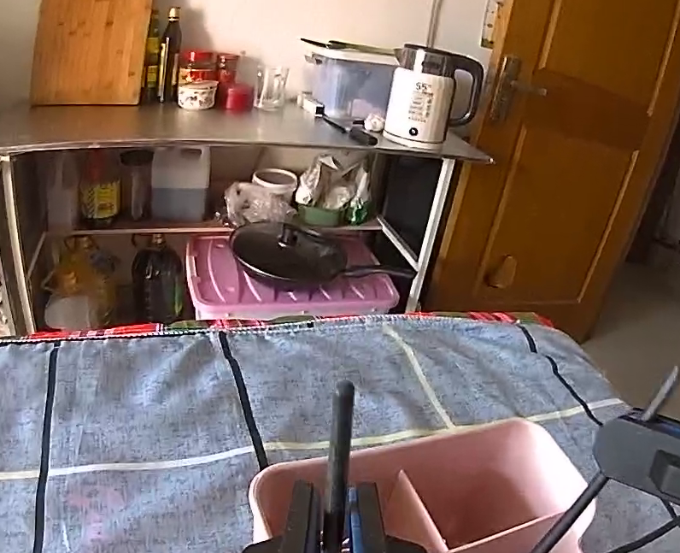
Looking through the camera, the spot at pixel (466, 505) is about 0.25 m away.
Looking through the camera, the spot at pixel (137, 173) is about 1.34 m away.
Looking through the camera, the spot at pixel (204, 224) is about 1.43 m away.
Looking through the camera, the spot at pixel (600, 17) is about 1.24 m away.
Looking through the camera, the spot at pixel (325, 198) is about 1.54 m away.
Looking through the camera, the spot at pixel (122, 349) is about 0.44 m away.
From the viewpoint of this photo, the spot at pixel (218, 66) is 1.34 m away.
